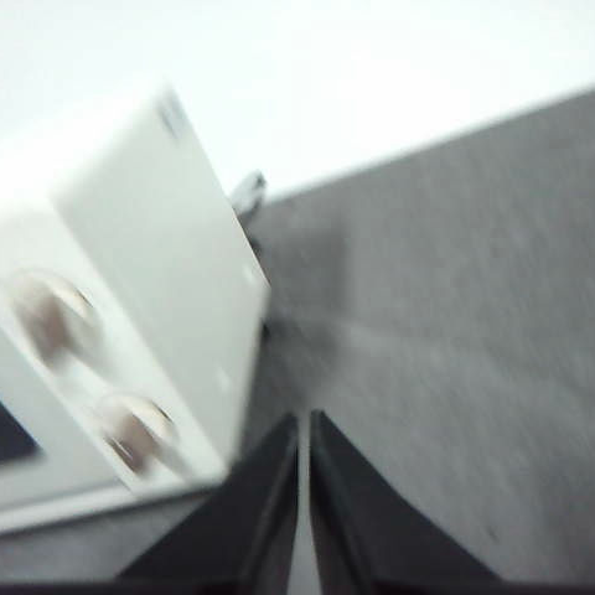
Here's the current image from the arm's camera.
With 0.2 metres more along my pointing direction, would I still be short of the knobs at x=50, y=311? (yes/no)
No
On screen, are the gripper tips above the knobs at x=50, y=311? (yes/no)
No
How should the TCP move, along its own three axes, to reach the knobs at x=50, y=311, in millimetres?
Left 115 millimetres, down 27 millimetres, forward 131 millimetres
